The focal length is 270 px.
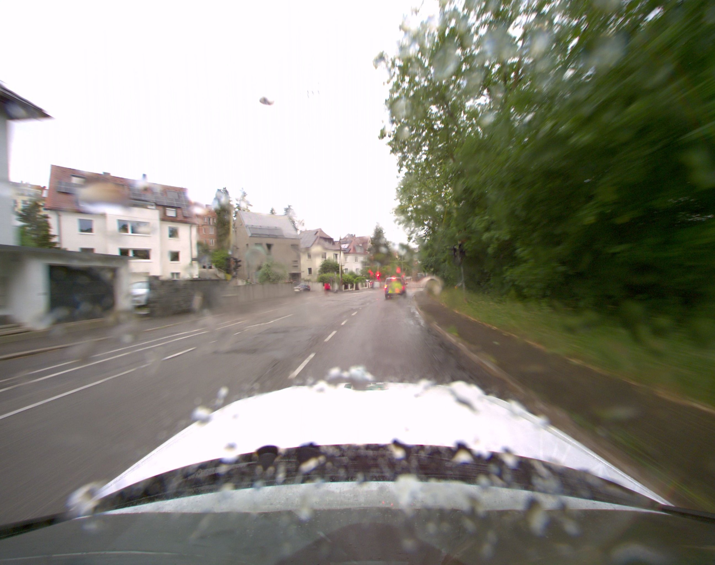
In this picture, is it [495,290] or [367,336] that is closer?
[367,336]

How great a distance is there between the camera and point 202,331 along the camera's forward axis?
8991 mm

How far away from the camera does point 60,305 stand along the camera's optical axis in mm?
9903

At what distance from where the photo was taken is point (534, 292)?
29.8 feet

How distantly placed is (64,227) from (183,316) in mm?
27633

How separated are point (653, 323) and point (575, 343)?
2.32 m

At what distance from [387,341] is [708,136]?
19.6 ft

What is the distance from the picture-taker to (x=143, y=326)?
1023cm

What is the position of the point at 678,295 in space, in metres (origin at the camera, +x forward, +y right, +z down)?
(5.04, 5.96, 0.28)

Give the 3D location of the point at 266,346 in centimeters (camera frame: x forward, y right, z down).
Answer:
(666, -239, 160)

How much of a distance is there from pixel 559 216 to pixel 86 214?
4112 cm

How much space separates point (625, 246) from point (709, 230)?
410 cm

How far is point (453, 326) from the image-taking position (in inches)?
311

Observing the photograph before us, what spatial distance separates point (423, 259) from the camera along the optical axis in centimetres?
2286

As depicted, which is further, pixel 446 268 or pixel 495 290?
pixel 446 268

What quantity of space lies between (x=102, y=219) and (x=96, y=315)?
1046 inches

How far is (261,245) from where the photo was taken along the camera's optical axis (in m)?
39.6

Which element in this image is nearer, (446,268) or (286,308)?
(286,308)

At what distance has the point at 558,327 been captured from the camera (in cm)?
577

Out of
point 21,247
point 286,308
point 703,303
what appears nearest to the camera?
point 703,303

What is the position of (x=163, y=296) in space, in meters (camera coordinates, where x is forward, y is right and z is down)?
(12.70, -9.43, 0.74)

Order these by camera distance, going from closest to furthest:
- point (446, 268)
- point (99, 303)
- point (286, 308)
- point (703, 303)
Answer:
1. point (703, 303)
2. point (99, 303)
3. point (286, 308)
4. point (446, 268)

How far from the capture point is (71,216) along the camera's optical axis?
27963mm
